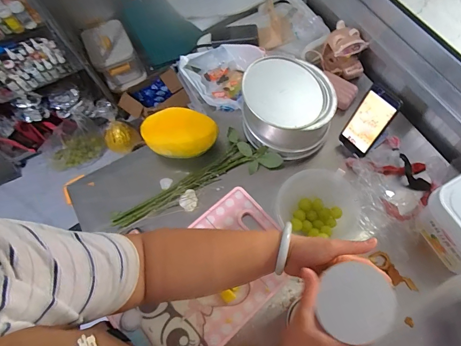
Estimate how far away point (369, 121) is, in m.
0.68
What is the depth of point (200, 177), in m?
0.71
